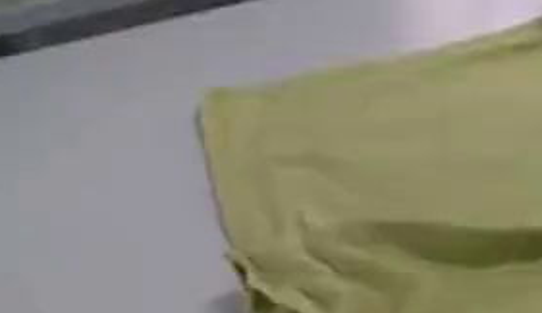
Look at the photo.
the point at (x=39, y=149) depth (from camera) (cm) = 46.3
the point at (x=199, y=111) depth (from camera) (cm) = 43.9
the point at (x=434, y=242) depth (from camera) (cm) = 28.2
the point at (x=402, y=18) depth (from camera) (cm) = 55.0
